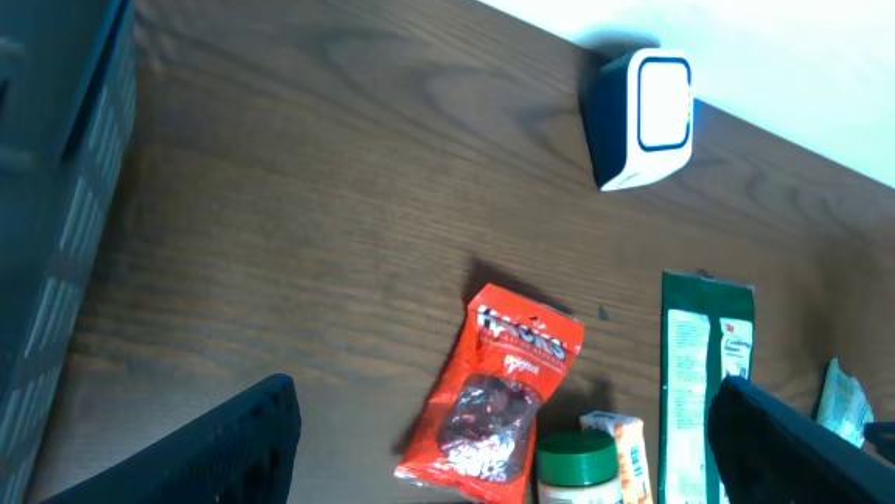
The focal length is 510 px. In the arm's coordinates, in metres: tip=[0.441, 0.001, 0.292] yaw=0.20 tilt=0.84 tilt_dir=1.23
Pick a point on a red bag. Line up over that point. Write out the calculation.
Red bag: at (471, 450)
Where the gripper would land: (282, 357)
Error right in the picture ≈ 0.134 m
Error up in the picture ≈ -0.066 m
Picture right, in the arm's axes = (cos(yaw), sin(yaw)) = (cos(0.20), sin(0.20)) = (0.980, 0.199)
Picture up, in the arm's axes = (-sin(yaw), cos(yaw)) = (-0.199, 0.980)
Move = error right × picture right + error up × picture up = 0.134 × (0.980, 0.199) + (-0.066) × (-0.199, 0.980) = (0.144, -0.038) m
Target = tip + move = (0.441, 0.001) + (0.144, -0.038) = (0.585, -0.037) m
Distance to move = √(0.144² + (-0.038)²) = 0.149 m
Lined up before moving (within 0.02 m)? 0.149 ≥ 0.02, so no
